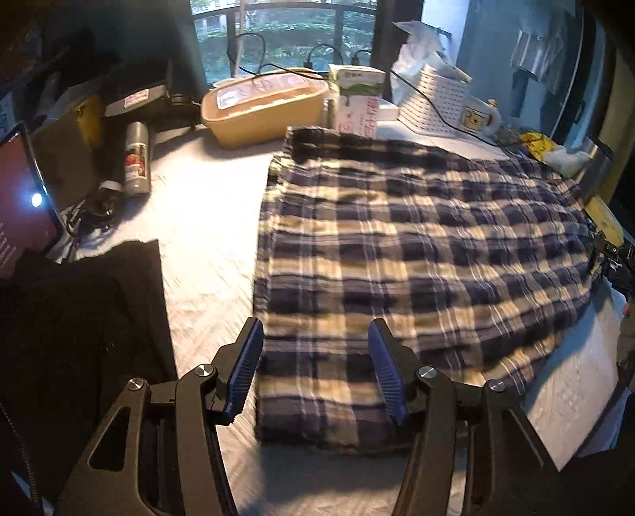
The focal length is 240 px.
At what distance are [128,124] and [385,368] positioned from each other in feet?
1.090

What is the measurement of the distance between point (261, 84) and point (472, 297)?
1.145 ft

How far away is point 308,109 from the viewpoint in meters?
0.255

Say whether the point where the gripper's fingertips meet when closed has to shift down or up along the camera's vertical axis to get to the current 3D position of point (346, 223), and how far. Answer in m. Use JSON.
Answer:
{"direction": "up", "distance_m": 0.066}

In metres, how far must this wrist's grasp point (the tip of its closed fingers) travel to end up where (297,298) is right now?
0.027

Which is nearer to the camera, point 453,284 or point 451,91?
point 453,284

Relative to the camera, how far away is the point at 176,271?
0.167 m

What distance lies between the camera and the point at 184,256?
0.176 meters

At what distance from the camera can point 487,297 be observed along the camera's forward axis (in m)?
0.147

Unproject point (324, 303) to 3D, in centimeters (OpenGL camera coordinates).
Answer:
(0.5, -2.5, -15.1)

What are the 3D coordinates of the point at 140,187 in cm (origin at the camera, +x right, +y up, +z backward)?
(-17.8, 7.6, -19.3)

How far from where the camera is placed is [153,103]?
0.182 m

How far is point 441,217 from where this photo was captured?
196mm

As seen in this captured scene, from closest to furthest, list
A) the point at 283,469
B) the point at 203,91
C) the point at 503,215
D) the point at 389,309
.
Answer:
the point at 283,469
the point at 389,309
the point at 503,215
the point at 203,91

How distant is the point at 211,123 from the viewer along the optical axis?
230 mm

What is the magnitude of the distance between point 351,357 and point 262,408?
0.057 metres

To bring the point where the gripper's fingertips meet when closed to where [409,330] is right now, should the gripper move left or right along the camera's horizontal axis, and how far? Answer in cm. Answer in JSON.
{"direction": "right", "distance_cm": 5.8}

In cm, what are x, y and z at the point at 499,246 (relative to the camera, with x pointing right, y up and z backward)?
(16.5, 1.4, -17.4)

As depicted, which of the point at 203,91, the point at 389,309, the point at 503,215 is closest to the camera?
the point at 389,309

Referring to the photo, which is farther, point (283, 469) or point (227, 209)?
point (227, 209)

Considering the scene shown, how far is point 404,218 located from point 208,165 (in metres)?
0.230

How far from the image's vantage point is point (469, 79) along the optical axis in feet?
0.847

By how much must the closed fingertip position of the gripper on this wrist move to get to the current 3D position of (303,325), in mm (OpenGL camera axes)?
(-7, -3, -12)

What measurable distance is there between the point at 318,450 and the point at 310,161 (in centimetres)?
23.9

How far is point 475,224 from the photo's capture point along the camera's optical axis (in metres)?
0.191

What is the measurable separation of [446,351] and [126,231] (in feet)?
0.939
